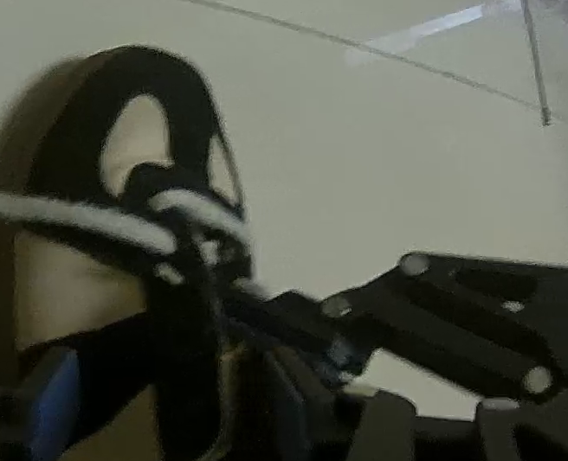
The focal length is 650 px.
- Does pixel x=2, y=147 lie farther from the camera than pixel x=260, y=93? True or false?
- false
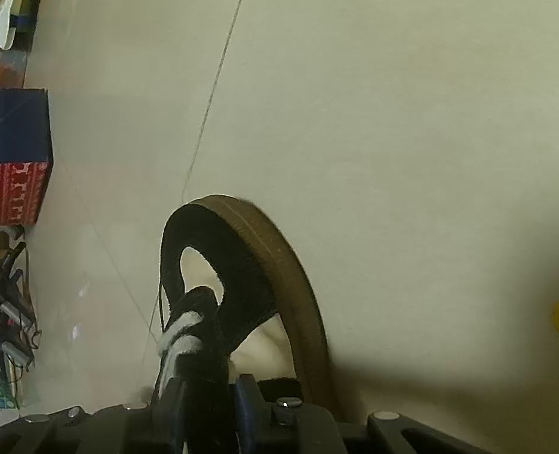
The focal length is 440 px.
- Does pixel x=547, y=313 lie farther from the camera than pixel x=14, y=70? True or false?
- false
